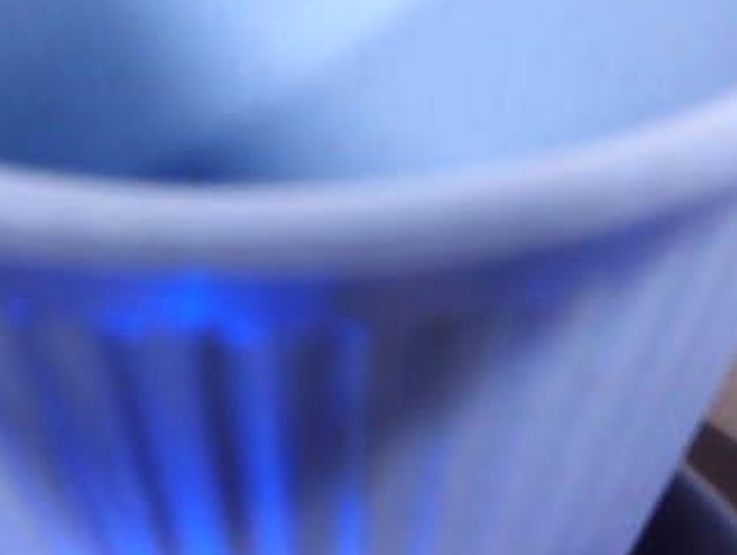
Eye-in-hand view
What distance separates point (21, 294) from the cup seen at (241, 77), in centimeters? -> Point (21, 294) and the cup seen at (241, 77) sit about 7.4 cm from each other.
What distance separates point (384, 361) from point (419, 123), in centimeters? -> Point (384, 361) and point (419, 123) sit about 7.1 cm from each other.
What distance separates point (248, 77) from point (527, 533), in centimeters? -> Point (248, 77) and point (527, 533) sit about 6.7 cm from each other.
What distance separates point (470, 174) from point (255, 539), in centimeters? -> Point (470, 174) and point (255, 539) sit about 2.8 cm from each other.
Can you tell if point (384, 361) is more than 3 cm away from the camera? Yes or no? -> yes
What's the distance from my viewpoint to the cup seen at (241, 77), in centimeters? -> The depth of the cup seen at (241, 77) is 11.8 cm.
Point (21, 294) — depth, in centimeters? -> The distance between the lens and point (21, 294) is 4.8 cm.
